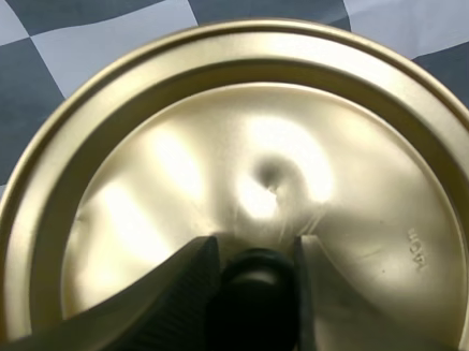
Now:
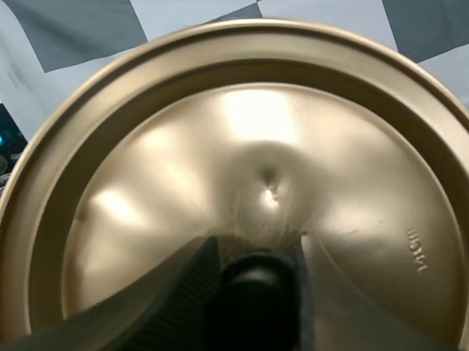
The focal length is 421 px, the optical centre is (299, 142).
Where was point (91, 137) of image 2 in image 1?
moved
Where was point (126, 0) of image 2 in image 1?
out of view
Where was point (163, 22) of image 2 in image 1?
out of view
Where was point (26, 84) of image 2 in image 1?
out of view
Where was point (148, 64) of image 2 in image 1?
moved
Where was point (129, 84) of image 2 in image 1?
moved
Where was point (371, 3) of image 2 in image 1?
out of view
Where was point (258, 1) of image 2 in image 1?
out of view
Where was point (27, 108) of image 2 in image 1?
out of view
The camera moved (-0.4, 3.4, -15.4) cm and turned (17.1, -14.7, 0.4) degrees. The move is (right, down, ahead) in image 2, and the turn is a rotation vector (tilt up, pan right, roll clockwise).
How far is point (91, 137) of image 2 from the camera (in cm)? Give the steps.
Same point in image 1: it moved, so can't triangulate
Estimated depth ≈ 14.8 cm
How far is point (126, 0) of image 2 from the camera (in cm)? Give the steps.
Same point in image 1: out of view, so can't triangulate
Estimated depth ≈ 57.1 cm
